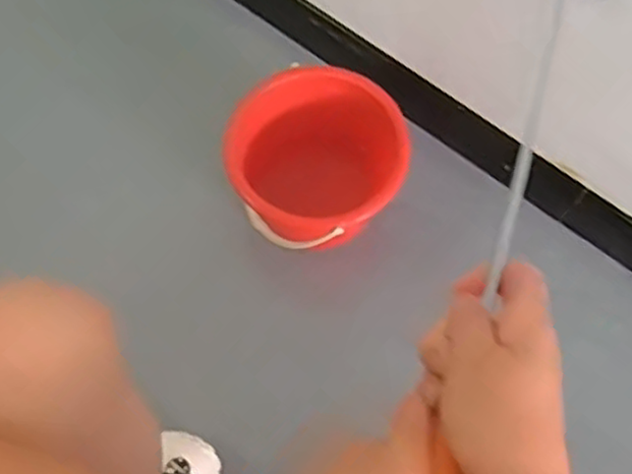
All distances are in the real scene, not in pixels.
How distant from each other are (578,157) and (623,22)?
0.146 m

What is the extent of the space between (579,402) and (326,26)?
1.774 feet

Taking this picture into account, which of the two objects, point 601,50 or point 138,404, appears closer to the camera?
point 138,404

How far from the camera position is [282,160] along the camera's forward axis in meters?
0.850

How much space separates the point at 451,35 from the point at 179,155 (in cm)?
47.8

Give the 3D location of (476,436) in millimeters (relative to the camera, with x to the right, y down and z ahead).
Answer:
(70, 88, 302)

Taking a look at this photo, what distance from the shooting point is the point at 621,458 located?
800 mm

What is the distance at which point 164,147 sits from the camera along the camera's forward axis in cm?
107.1

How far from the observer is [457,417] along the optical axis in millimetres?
311

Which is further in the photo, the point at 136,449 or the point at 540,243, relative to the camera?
the point at 540,243

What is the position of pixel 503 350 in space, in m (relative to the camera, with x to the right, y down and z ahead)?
(0.084, 0.051, 0.315)

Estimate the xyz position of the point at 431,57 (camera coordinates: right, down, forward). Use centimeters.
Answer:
(12.7, -19.7, 80.3)

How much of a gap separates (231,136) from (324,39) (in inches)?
7.52

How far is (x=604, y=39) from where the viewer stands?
682mm

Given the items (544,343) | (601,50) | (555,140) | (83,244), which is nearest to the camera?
(544,343)

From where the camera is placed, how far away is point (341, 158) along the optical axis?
0.845m

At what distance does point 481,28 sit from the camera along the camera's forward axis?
0.758 metres

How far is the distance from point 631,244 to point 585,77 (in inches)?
8.19

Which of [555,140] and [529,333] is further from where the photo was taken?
[555,140]

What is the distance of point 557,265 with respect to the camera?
0.864 m

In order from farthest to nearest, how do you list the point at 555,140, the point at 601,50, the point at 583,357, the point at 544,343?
1. the point at 583,357
2. the point at 555,140
3. the point at 601,50
4. the point at 544,343

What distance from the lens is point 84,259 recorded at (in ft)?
3.576

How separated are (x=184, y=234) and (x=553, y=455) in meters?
0.656
